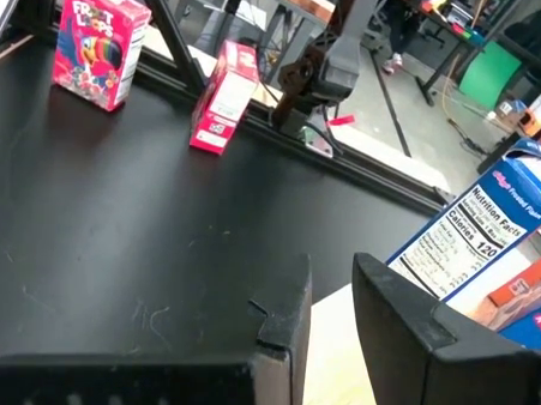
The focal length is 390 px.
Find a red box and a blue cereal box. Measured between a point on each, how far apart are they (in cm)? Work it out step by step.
Red box: at (234, 79), depth ≈ 44.4 cm
Blue cereal box: at (505, 205), depth ≈ 19.3 cm
Difference in the image plane ≈ 22.9 cm
Depth difference = 44.4 − 19.3 = 25.1 cm
Total distance = √(difference in the image plane² + depth difference²) = √(22.9² + 25.1²) = 34.0 cm
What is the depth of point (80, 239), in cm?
34.2
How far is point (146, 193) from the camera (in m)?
0.413
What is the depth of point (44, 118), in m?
0.412
